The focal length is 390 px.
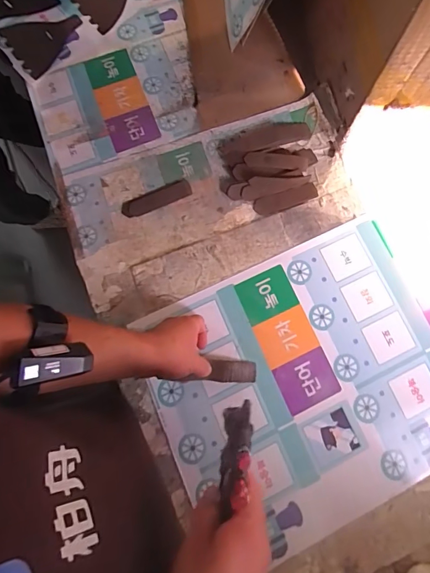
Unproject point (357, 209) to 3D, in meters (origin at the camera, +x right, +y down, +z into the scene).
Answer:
(0.242, -0.136, 0.628)

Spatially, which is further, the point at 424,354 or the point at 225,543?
the point at 424,354

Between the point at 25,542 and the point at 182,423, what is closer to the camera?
the point at 25,542

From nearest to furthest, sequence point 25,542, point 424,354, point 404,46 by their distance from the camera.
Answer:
point 25,542
point 404,46
point 424,354

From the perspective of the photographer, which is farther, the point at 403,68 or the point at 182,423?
the point at 182,423

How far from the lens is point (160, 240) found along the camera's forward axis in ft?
2.173

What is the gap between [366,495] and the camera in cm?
60.2

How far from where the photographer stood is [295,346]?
2.050ft

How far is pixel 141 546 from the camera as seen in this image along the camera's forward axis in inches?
16.30

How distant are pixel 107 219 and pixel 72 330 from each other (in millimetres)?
267

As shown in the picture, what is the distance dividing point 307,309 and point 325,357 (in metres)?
0.075

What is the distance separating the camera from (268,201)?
2.147ft

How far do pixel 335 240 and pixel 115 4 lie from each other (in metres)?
0.641

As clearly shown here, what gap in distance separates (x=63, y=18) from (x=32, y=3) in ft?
0.232

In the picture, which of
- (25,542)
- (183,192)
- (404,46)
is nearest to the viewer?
(25,542)

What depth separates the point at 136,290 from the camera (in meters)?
0.658

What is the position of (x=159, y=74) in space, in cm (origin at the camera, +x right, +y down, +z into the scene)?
(-10.6, -41.6, 71.1)

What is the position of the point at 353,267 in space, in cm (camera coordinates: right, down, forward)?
(22.8, -4.0, 62.4)

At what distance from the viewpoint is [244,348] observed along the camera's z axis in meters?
0.635

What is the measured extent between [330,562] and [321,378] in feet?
0.757

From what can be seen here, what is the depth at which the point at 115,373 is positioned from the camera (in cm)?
51.8

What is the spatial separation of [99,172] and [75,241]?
126 mm

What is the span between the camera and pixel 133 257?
666 mm
